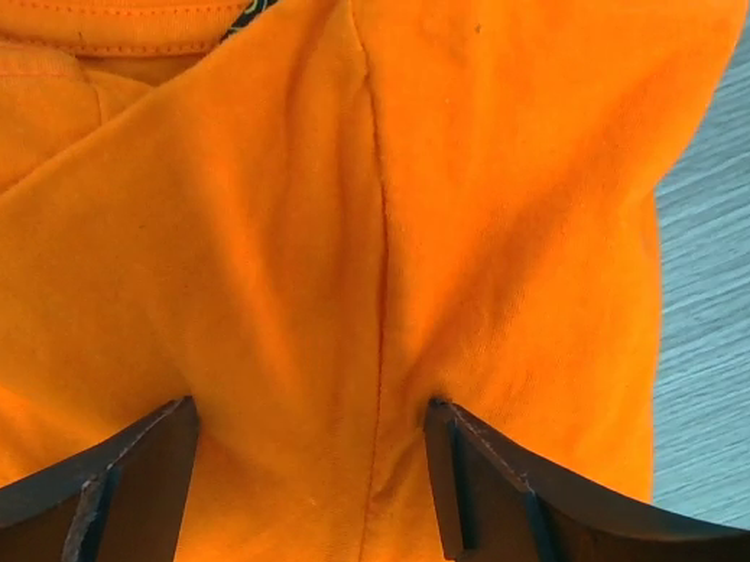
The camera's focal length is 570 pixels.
Gripper pointing at the orange cloth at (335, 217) with under 1 in of offset from its axis?
(A) No
(B) Yes
Answer: (A)
